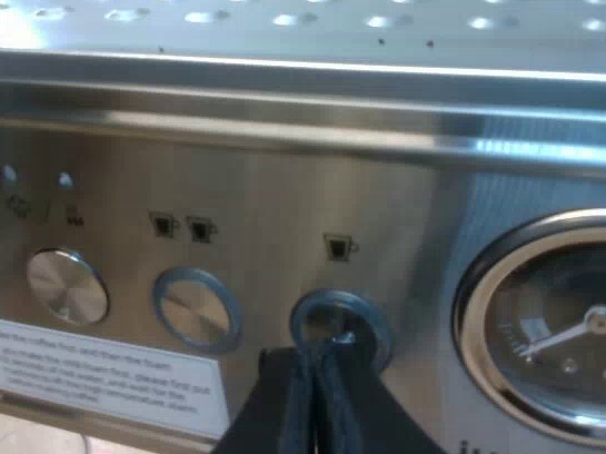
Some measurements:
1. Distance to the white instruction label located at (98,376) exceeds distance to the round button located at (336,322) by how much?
1.3 inches
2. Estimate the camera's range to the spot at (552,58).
3.8 inches
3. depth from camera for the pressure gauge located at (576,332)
4.4 inches
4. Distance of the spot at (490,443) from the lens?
5.0 inches
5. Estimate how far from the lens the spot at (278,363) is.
4.0 inches
